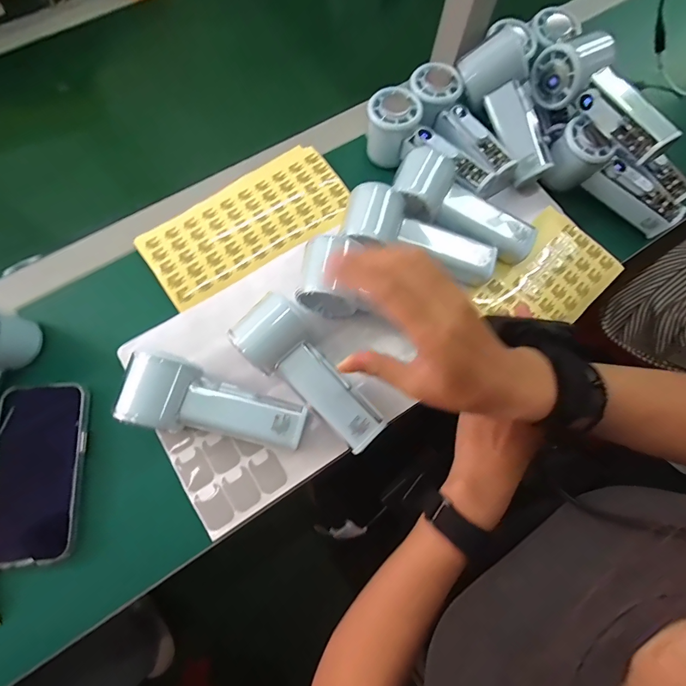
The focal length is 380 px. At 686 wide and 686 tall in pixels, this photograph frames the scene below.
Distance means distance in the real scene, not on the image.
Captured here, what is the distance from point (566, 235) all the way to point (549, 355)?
0.671ft

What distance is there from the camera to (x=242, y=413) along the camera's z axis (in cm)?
31.5

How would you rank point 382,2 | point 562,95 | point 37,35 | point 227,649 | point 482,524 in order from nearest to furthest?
point 482,524, point 562,95, point 37,35, point 382,2, point 227,649

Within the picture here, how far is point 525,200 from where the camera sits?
0.427 meters

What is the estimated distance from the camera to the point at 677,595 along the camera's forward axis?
7.50 inches

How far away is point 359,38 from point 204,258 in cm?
63.6

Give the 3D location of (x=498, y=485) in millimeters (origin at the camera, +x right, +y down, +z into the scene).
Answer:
(124, 114, 300)

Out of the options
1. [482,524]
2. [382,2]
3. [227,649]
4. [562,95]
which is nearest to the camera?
[482,524]

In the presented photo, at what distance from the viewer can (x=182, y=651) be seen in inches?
31.32

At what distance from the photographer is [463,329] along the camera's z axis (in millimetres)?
231

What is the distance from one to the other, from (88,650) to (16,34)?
95.5 cm

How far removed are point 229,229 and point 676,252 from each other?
0.755 m

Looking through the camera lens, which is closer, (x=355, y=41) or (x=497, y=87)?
(x=497, y=87)

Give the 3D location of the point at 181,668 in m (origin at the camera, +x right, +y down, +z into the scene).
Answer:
(-0.334, 0.675, 0.779)

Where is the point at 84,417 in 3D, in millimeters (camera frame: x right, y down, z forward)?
(-237, 68, 343)

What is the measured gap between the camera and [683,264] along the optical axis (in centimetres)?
63.5

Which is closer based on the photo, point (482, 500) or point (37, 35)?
point (482, 500)

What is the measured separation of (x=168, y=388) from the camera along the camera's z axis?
0.302 meters

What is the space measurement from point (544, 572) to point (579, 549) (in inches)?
1.11

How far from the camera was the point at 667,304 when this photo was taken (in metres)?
0.615

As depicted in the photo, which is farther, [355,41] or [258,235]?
[355,41]

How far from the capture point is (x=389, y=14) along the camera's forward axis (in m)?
0.710

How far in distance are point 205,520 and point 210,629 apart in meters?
0.682
